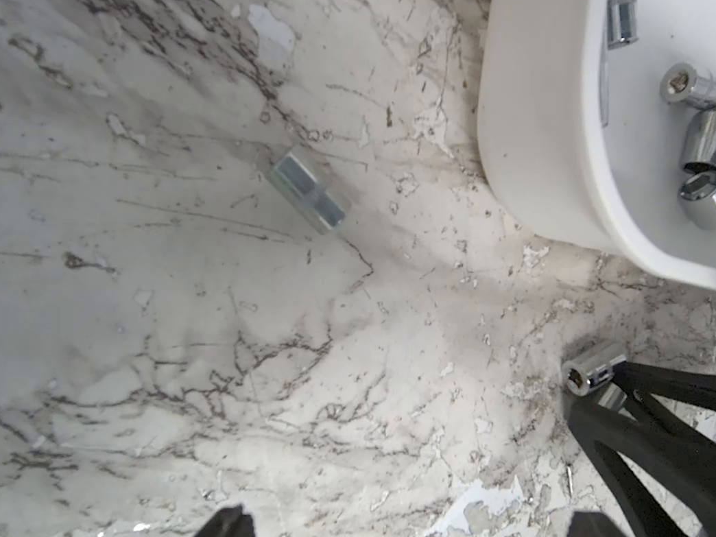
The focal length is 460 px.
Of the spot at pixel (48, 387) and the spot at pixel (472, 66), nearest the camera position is the spot at pixel (48, 387).
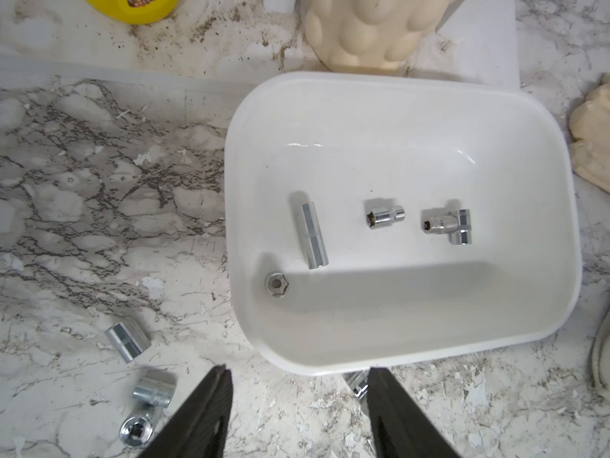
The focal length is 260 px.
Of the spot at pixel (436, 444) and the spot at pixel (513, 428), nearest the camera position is the spot at pixel (436, 444).
